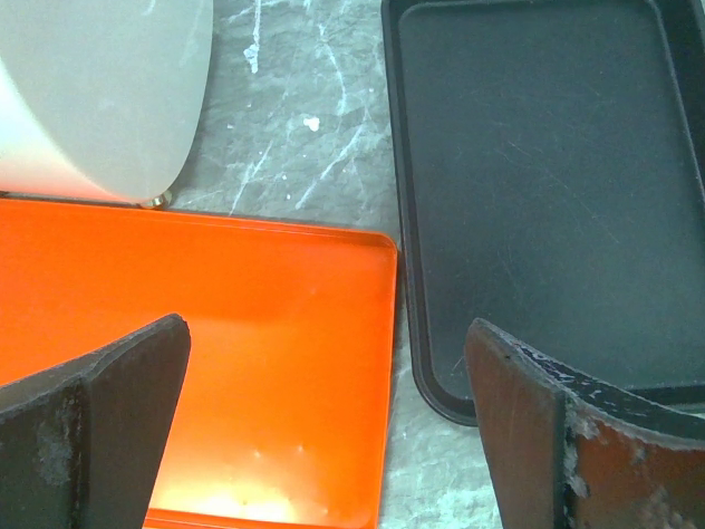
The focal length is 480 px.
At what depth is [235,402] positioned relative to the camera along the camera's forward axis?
31.8 centimetres

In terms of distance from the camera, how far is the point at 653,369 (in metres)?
0.323

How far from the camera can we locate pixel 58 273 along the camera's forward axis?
0.341 metres

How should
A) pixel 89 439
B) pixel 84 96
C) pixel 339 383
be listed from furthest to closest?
1. pixel 339 383
2. pixel 84 96
3. pixel 89 439

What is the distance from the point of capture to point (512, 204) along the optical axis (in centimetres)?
35.2

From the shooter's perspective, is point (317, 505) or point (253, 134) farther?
point (253, 134)

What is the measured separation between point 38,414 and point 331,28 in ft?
1.255

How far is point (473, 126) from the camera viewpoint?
36.8 centimetres

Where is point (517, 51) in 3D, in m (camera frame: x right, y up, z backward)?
(0.131, 0.169, -0.384)

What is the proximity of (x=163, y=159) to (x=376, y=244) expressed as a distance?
15.1 centimetres

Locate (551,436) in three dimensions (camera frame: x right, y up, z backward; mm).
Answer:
(36, -31, -87)

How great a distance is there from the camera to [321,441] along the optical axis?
1.023ft

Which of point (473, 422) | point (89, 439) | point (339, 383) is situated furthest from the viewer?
point (339, 383)

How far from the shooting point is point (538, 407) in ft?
0.306

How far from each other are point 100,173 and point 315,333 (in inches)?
6.52

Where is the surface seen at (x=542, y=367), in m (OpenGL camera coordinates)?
(0.040, -0.022, -0.102)

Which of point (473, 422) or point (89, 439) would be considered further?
point (473, 422)

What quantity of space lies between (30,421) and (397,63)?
1.170ft

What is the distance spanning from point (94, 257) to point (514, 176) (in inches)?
12.32

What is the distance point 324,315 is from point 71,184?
0.171 meters

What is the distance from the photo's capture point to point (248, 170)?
1.181 feet

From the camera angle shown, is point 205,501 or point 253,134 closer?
point 205,501

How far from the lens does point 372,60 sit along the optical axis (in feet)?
1.256
